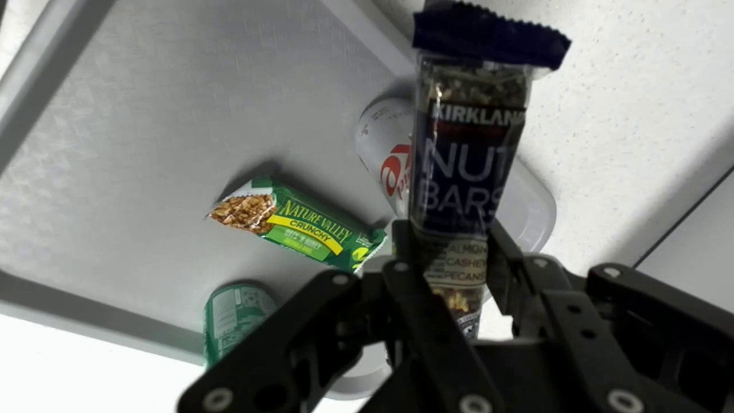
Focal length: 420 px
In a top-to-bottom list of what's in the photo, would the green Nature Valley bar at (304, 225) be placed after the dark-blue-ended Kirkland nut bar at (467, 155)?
Yes.
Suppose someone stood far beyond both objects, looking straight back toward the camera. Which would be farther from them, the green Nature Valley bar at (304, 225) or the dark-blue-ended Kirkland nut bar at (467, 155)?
The dark-blue-ended Kirkland nut bar.
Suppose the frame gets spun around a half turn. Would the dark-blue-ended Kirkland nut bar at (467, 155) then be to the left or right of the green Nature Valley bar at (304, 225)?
Left.
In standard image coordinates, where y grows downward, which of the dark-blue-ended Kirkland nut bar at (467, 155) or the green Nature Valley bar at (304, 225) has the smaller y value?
The dark-blue-ended Kirkland nut bar.
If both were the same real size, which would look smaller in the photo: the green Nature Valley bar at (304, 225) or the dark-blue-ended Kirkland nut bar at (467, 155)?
The green Nature Valley bar.
